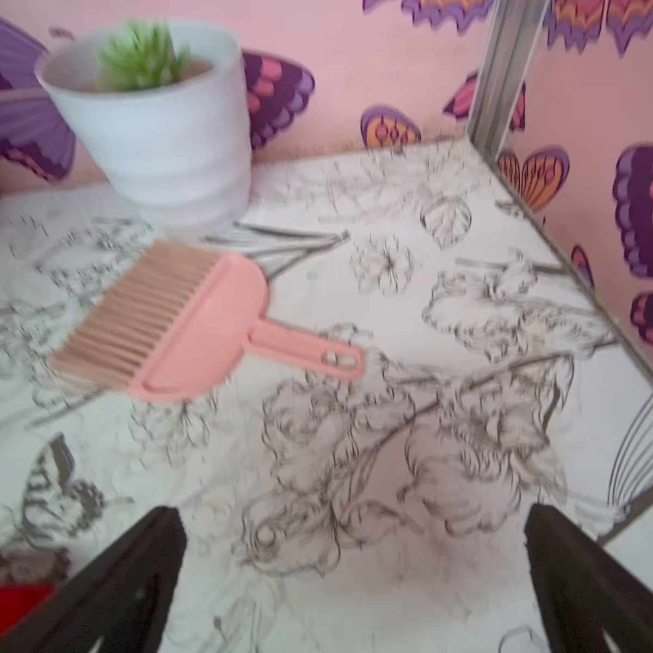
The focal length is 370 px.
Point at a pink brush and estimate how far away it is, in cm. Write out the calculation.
Position in the image: (171, 330)
Edge pixels: (94, 309), (363, 358)
Size in the image = √((363 - 94)² + (358 - 309)²) = 273 px
Physical size ≈ 19.1 cm
Depth = focal length × physical size / size in the image = 370 × 19.1 / 273 = 25.9 cm
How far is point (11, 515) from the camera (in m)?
0.189
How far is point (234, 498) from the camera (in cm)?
19.4
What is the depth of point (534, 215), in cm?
39.7
